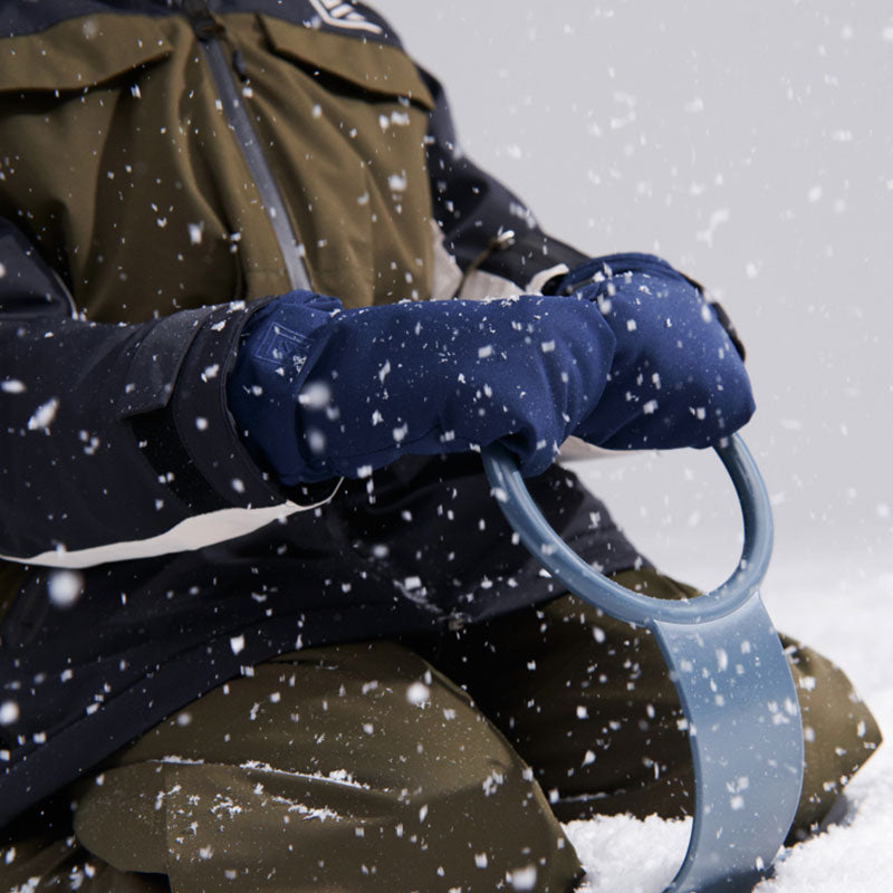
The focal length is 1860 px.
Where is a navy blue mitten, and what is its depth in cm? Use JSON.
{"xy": [415, 378], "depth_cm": 79.0}
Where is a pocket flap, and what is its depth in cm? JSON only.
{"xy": [351, 60], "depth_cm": 100.1}
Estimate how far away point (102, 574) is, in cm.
88.5
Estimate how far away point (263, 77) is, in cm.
95.7
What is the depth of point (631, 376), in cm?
86.0
